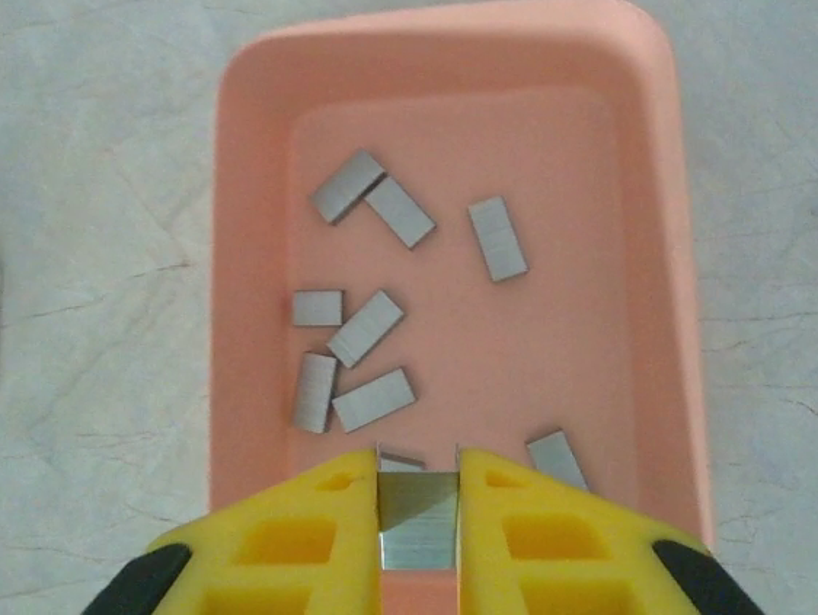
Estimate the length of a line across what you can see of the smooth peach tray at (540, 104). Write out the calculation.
Actual span ≈ 13.1 cm
Edges: (214, 269), (693, 269)
Apparent span = 693 - 214 = 479 px
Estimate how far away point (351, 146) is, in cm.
20.8
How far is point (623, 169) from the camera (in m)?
0.188
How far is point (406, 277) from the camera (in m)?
0.199
